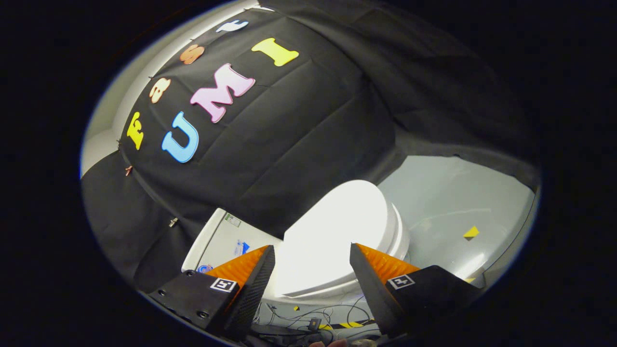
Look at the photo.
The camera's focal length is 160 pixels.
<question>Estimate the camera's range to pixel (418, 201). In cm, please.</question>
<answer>64.4 cm.</answer>
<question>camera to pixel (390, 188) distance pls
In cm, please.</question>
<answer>86.3 cm.</answer>
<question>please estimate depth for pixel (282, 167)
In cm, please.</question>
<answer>88.0 cm.</answer>
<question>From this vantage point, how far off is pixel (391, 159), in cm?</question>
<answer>97.5 cm.</answer>
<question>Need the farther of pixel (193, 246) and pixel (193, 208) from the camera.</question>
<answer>Pixel (193, 208).</answer>
